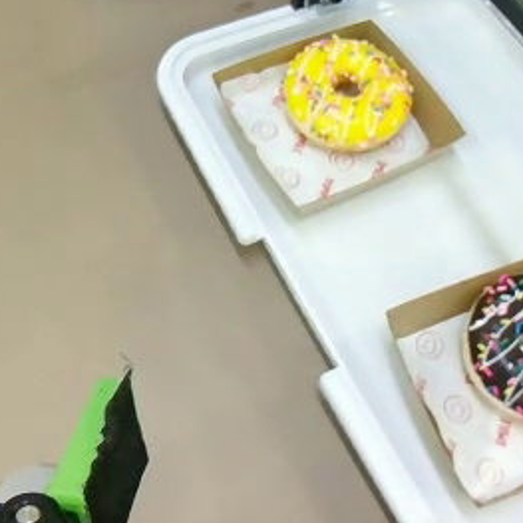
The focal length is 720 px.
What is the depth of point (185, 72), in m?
0.53
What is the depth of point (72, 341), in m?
0.43
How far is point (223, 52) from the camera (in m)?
0.54
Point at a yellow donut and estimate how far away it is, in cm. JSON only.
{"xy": [348, 94], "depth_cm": 51.9}
